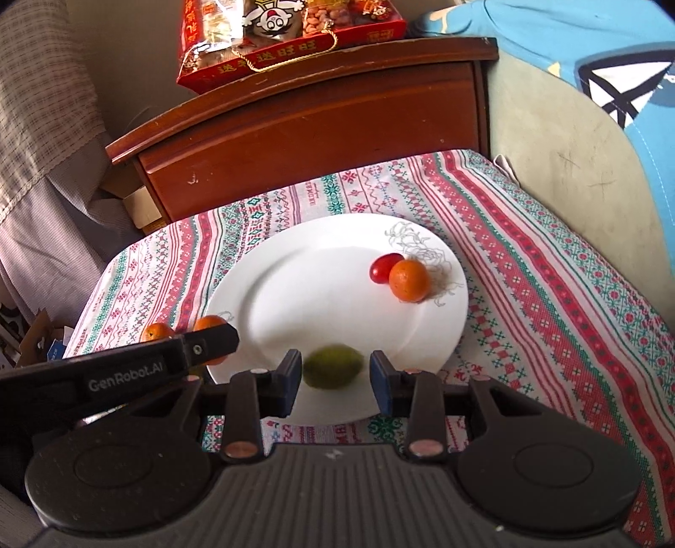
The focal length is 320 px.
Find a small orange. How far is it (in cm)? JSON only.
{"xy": [409, 276], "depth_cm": 20.7}
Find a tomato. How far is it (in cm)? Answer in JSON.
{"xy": [383, 265], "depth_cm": 23.2}
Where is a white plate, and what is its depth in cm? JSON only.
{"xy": [303, 291], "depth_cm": 25.6}
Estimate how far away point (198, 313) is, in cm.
27.5
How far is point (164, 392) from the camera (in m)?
0.08
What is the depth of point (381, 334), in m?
0.21
